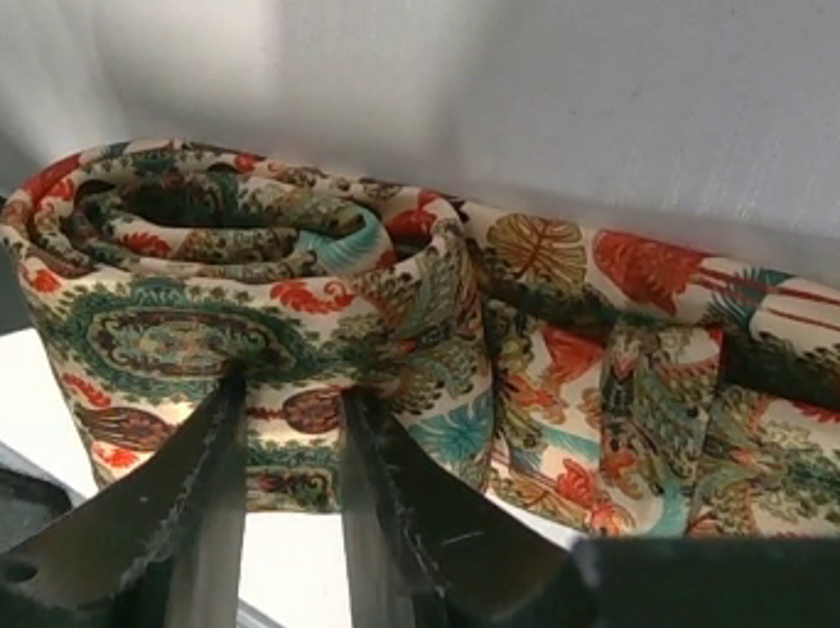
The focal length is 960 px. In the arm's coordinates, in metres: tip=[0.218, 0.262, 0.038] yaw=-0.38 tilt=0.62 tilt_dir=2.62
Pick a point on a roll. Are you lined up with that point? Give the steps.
Roll: at (241, 280)
Spot straight below the gripper: (272, 358)
Offset right in the image ≈ -0.004 m
Offset up in the image ≈ 0.017 m
Image right, in the arm's axes = (cos(yaw), sin(yaw)) = (cos(-0.38), sin(-0.38)) = (0.929, -0.371)
Image up, in the arm's axes = (-sin(yaw), cos(yaw)) = (0.371, 0.929)
Move = offset right × image right + offset up × image up = -0.004 × (0.929, -0.371) + 0.017 × (0.371, 0.929) = (0.003, 0.017) m
New position = tip + move = (0.218, 0.262) + (0.003, 0.017) = (0.221, 0.279) m
Distance to move = √(0.003² + 0.017²) = 0.017 m
Lined up (within 0.02 m)? 0.017 < 0.02, so yes
